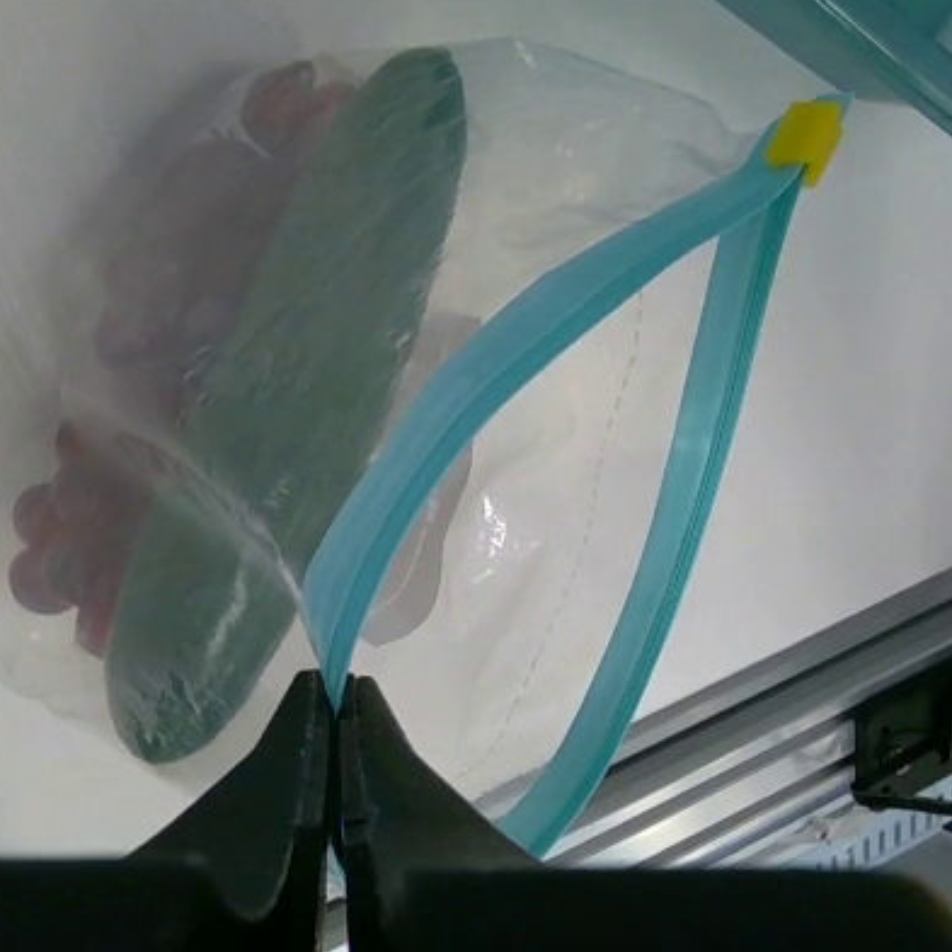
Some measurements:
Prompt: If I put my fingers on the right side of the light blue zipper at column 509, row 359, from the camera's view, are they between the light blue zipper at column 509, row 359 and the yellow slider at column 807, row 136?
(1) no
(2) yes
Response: 2

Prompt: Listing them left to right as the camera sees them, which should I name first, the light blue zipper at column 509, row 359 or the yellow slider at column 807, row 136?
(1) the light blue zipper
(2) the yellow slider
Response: 1

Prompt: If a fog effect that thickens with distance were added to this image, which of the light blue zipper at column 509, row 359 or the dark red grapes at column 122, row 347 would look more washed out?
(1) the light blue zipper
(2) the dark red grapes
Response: 2

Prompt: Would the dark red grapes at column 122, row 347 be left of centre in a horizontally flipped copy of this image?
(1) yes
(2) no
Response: 2

